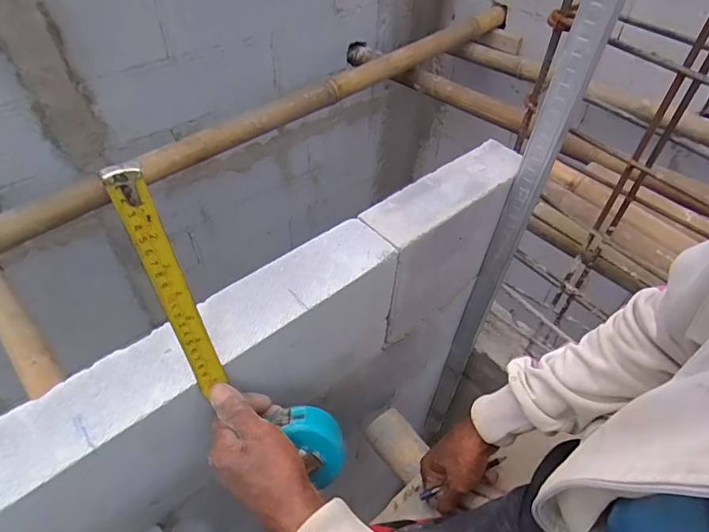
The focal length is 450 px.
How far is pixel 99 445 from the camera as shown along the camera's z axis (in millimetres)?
351

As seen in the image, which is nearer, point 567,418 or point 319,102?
point 567,418

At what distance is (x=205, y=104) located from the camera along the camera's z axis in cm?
143.2

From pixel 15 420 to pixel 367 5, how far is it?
1625 mm

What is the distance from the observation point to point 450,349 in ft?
2.92

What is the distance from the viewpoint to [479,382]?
0.98 metres

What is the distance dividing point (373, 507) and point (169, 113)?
127.5cm

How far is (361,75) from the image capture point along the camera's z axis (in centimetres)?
133.1

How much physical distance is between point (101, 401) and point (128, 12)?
3.759ft

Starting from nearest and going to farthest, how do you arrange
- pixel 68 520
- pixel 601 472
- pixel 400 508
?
pixel 601 472 → pixel 68 520 → pixel 400 508

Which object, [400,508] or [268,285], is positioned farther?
[400,508]

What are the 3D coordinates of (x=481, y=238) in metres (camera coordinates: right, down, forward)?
(0.181, -0.039, 0.648)

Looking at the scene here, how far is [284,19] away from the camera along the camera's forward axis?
139.2 cm

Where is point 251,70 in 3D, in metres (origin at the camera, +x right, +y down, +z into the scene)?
(-0.331, -0.625, 1.454)

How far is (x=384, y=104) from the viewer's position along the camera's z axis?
6.364 ft

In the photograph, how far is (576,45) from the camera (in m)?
0.46

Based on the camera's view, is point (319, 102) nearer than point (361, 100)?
Yes

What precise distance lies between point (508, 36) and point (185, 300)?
1.74 metres

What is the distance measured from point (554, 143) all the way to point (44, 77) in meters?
1.20

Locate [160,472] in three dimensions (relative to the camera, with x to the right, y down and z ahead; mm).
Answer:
(-184, 196, 432)

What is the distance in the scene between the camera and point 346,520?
34.8 cm

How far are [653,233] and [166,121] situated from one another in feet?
4.36

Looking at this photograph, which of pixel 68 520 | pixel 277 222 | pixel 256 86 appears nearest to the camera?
pixel 68 520
